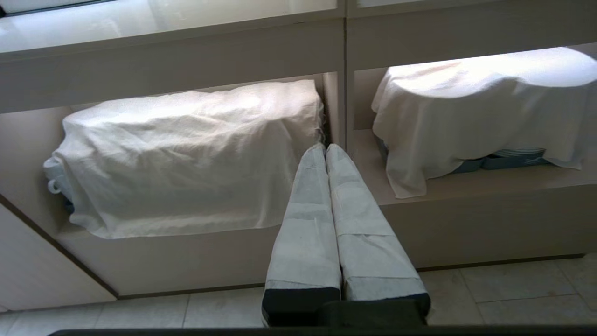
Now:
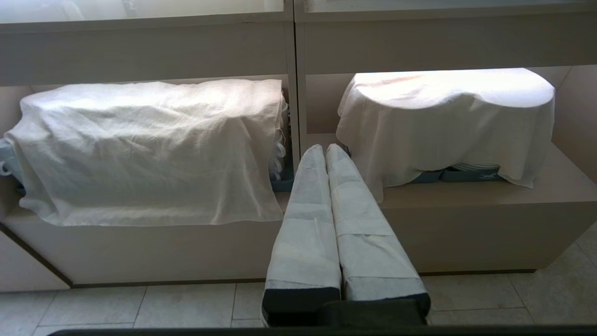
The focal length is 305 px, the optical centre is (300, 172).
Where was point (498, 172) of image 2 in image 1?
[543, 156]
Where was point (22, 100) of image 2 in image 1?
[64, 119]
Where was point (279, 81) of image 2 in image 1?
[311, 81]
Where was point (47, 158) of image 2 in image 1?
[94, 174]
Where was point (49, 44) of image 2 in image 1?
[107, 61]
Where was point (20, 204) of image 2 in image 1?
[71, 220]
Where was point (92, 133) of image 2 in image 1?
[134, 146]
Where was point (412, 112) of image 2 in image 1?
[453, 101]
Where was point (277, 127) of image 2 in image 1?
[316, 126]
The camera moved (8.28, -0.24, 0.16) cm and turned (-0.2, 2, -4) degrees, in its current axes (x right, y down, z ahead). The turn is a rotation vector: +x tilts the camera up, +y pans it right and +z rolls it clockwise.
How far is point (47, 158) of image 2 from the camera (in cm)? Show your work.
Same point in image 1: (94, 174)
Lens distortion: small
Without the rotation = (94, 174) rotated by (0.2, -2, 4) degrees = (79, 158)
Parallax in x = 79 - 47 = 32 px
Pixels from centre = 79 - 300 = -221 px
Depth = (focal length * move right - pixels from centre * move ahead) / parallax = (305 * 8.28 - (-221) * 0.16) / 32 = (2525.4 - (-35.36)) / 32 = 2560.76 / 32 = 80.0 cm
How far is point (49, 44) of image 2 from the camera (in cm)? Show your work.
Same point in image 1: (107, 61)
Lens distortion: small
Without the rotation = (107, 61) rotated by (0.2, -2, 4) degrees = (100, 43)
Parallax in x = 100 - 49 = 51 px
Pixels from centre = 100 - 300 = -200 px
Depth = (focal length * move right - pixels from centre * move ahead) / parallax = (305 * 8.28 - (-200) * 0.16) / 51 = (2525.4 - (-32)) / 51 = 2557.4 / 51 = 50.1 cm
